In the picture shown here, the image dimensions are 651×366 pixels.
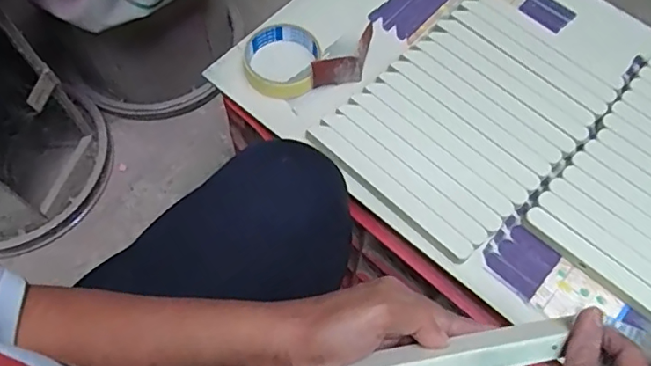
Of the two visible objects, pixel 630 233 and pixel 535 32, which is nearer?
pixel 630 233

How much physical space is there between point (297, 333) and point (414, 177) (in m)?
0.275

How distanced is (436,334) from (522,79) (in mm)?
362

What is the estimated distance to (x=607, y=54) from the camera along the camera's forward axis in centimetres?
58.4

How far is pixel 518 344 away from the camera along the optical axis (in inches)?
12.25

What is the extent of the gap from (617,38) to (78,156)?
29.55 inches

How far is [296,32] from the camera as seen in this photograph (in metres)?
0.581

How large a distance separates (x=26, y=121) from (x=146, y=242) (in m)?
0.412

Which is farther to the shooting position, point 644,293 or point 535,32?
point 535,32

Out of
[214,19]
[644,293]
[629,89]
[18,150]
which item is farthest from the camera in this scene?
[214,19]

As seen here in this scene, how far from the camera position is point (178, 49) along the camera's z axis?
32.44 inches

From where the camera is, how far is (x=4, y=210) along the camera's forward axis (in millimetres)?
727

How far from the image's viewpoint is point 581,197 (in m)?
0.512

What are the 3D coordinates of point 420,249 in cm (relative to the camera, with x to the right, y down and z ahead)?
(9.0, 6.3, 50.1)

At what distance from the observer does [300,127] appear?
0.549 metres

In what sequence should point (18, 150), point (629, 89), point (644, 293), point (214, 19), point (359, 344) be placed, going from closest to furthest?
point (359, 344) → point (644, 293) → point (629, 89) → point (18, 150) → point (214, 19)

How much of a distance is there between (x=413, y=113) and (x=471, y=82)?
0.076 metres

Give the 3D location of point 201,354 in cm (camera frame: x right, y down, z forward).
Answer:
(-6.8, 9.4, 29.2)

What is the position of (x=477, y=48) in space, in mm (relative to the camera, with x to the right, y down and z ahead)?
(167, -148, 584)

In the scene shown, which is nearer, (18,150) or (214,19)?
(18,150)

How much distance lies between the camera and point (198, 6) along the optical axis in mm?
767

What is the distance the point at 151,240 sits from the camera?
42.5 centimetres

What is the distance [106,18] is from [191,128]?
0.889 ft
